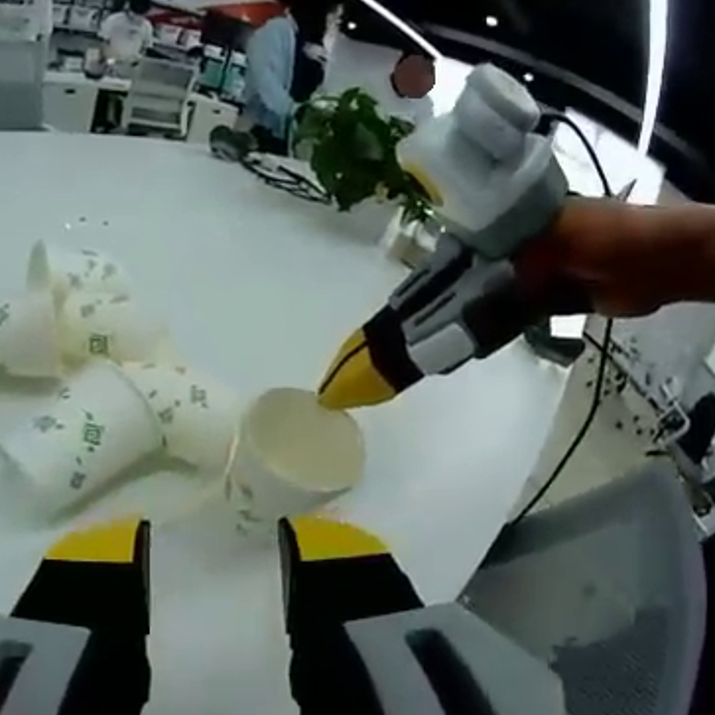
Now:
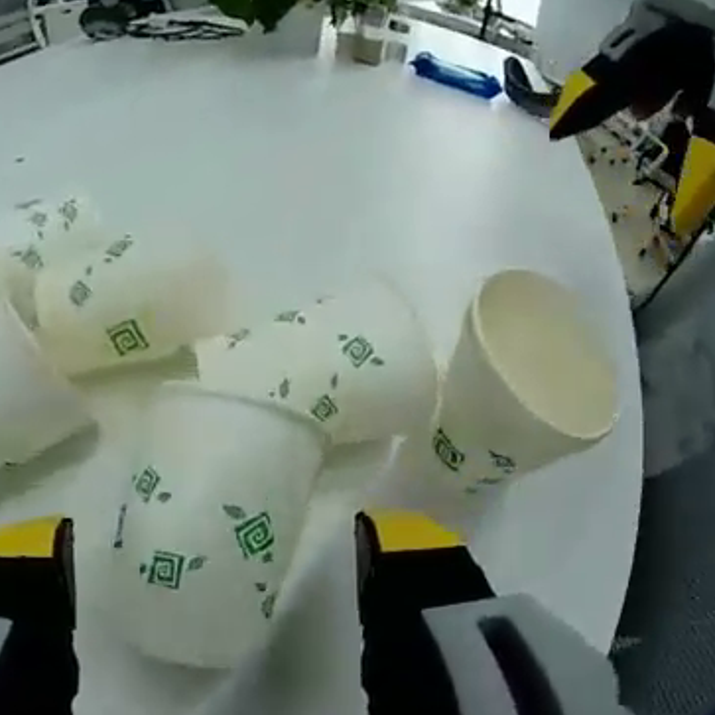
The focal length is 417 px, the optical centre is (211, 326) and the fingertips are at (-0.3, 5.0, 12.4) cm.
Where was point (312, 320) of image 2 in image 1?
[187, 374]
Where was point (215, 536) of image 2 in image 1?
[76, 423]
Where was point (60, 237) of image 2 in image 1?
[97, 281]
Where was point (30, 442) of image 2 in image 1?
[20, 365]
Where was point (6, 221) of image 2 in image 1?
[73, 256]
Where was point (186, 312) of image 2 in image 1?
[133, 345]
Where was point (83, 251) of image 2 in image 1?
[103, 292]
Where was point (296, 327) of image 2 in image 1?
[178, 375]
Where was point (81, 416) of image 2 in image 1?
[54, 371]
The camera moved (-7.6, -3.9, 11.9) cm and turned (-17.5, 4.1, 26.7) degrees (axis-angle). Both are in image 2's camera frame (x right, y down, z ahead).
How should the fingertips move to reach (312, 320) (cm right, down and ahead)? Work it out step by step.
In image 1: (187, 374)
Lens distortion: small
Corrected for the turn = (187, 374) rotated by (17.5, -4.1, -26.7) degrees = (152, 263)
Disparity in x = 152 - 312 = -160 px
Pixels from centre = 152 - 211 = -59 px
Depth = (focal length * move right - pixels from centre * move ahead) / disparity = (417 * (-7.6) - (-59) * 11.9) / (-160) = (-3169.2 - (-702.1)) / (-160) = -2467.1 / (-160) = 15.4 cm
Right of the camera = (x - centre x) * depth / focal length = (312 - 211) * 15.4 / 417 = 3.7 cm
Down from the camera = (y - centre y) * depth / focal length = (320 - 326) * 15.4 / 417 = -0.2 cm
Offset = (right, down, depth) - fingertips = (3.7, -0.2, 15.4) - (-0.3, 5.0, 12.4) = (4.0, -5.2, 3.0) cm
Would the fingertips close on that exact spot? no
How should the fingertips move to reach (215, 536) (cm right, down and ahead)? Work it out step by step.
In image 1: (76, 423)
Lens distortion: large, but it mostly cancels out here
Corrected for the turn = (76, 423) rotated by (17.5, -4.1, -26.7) degrees = (78, 355)
Disparity in y = 355 - 536 = -181 px
Pixels from centre = 355 - 326 = 29 px
Depth = (focal length * move down - pixels from centre * move ahead) / disparity = (417 * (-3.9) - 29 * 11.9) / (-181) = (-1626.3 - 345.1) / (-181) = -1971.4 / (-181) = 10.9 cm
Right of the camera ≈ 0.1 cm
Down from the camera ≈ 6.0 cm
Offset = (right, down, depth) - fingertips = (0.1, 6.0, 10.9) - (-0.3, 5.0, 12.4) = (0.4, 1.0, -1.5) cm
Would the fingertips close on that exact spot? yes
